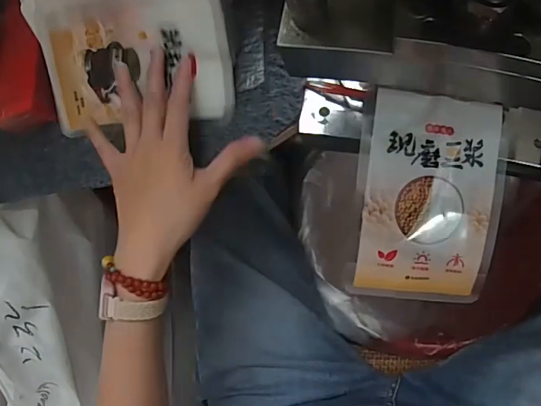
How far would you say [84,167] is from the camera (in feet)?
1.36

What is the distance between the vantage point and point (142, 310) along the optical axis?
0.33 m

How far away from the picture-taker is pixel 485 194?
313 mm

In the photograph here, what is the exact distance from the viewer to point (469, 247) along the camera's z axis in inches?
12.73

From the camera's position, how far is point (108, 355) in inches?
13.24

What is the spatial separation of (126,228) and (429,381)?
0.36m

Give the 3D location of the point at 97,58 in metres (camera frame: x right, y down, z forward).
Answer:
(-0.155, -0.133, 0.385)

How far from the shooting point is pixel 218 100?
387 millimetres

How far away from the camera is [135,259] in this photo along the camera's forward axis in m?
0.33

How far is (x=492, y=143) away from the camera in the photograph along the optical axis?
1.011 ft

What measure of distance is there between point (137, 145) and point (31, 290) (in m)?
0.18

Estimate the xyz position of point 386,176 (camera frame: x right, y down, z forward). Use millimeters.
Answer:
(82, -20, 328)

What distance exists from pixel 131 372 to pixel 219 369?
0.18 metres

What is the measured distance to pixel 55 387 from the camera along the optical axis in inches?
17.51

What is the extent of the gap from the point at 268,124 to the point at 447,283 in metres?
0.19

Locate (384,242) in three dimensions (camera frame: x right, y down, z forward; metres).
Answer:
(0.082, 0.028, 0.330)
